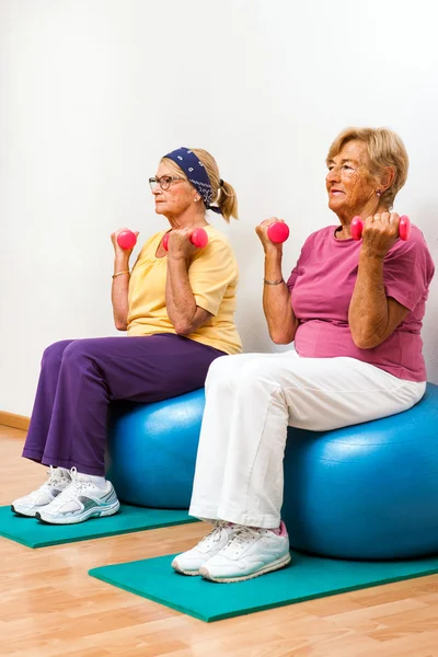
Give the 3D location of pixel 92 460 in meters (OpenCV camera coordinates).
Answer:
(-0.36, 0.37, 2.79)

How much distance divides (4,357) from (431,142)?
2.56m

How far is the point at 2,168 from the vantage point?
464cm

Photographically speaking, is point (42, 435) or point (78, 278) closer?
point (42, 435)

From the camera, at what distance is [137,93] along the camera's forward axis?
3.85 m

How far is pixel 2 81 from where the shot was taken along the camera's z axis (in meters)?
4.64

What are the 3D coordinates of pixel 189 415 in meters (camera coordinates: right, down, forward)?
(-0.08, 0.25, 2.84)

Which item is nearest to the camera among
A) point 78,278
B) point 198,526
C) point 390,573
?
point 390,573

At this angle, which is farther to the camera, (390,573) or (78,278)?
(78,278)

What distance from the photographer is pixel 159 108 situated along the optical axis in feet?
12.3

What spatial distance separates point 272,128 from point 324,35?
0.36m

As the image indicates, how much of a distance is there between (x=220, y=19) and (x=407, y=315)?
1564 millimetres

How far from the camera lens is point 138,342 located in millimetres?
2922

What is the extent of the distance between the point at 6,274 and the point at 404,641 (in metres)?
3.22

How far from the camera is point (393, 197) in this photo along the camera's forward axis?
258cm

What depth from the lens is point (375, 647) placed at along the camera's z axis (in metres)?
1.82

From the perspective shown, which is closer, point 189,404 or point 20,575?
point 20,575

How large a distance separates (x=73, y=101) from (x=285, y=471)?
7.68ft

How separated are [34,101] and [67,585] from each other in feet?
9.12

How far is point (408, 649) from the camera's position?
1812 millimetres

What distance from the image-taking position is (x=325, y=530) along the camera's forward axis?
2.34 metres

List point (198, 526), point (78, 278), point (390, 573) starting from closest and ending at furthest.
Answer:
1. point (390, 573)
2. point (198, 526)
3. point (78, 278)

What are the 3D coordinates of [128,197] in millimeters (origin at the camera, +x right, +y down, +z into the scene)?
(-358, -519, 3904)
